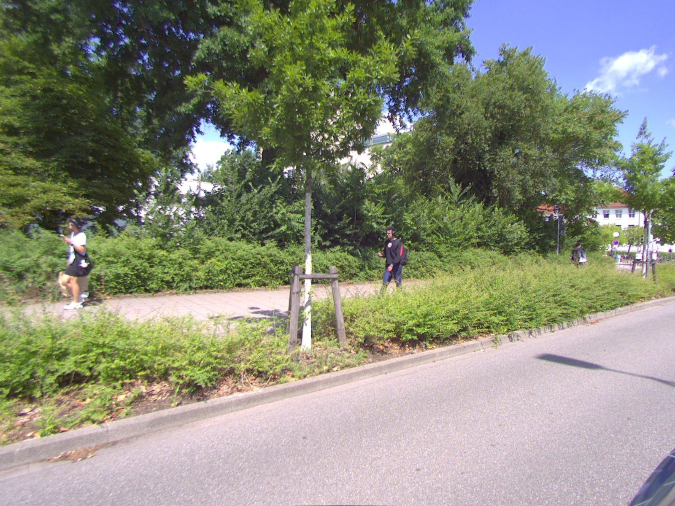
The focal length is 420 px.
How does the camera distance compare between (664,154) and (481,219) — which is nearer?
(664,154)

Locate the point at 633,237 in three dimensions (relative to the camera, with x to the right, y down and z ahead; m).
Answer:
(55.23, -2.73, 77.15)

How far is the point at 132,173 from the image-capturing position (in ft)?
64.2

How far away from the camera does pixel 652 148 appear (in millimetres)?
13800

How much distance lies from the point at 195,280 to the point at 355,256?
17.5 feet

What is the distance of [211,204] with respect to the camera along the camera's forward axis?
13854 mm

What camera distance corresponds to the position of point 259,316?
25.2 ft

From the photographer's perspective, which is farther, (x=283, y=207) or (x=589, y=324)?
(x=283, y=207)

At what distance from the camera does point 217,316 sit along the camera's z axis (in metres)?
7.44

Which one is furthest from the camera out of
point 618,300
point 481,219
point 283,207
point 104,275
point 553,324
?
point 481,219

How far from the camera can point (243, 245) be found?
36.6 ft

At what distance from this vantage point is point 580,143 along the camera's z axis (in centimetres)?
2290

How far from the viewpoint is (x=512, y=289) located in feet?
23.9

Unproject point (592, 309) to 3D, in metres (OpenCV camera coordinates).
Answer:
(5.36, 1.14, 8.75)

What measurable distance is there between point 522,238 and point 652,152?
27.5 ft

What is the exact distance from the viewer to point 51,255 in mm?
8954

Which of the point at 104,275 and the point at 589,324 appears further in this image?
the point at 104,275

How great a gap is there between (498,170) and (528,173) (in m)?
4.28

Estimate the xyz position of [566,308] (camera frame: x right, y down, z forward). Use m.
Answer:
(4.54, 1.06, 8.24)

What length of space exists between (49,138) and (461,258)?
56.6 ft

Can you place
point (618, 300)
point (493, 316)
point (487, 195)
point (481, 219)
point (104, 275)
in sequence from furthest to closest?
point (487, 195), point (481, 219), point (618, 300), point (104, 275), point (493, 316)

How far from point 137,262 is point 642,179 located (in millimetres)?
15250

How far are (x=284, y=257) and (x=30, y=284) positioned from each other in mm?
5623
